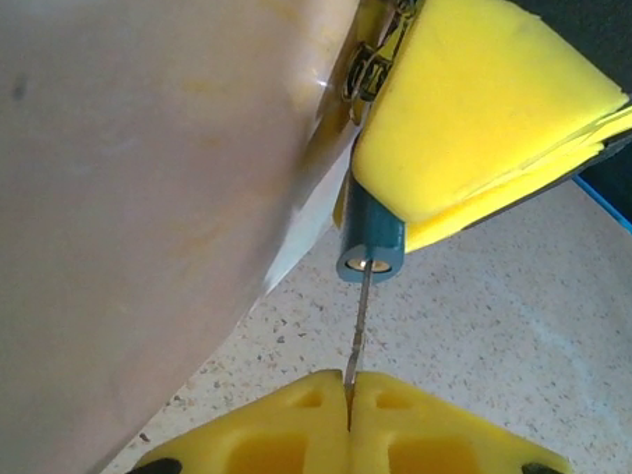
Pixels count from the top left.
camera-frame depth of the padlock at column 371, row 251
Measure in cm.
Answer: 9.0 cm.
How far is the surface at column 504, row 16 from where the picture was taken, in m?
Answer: Somewhere near 0.079 m.
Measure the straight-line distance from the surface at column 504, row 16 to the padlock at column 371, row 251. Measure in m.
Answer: They're about 0.042 m apart.
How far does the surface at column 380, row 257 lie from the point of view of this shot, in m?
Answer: It's about 0.091 m away.
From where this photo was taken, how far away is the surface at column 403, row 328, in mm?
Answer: 283 mm or so.
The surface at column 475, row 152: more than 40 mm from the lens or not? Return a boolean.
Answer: True
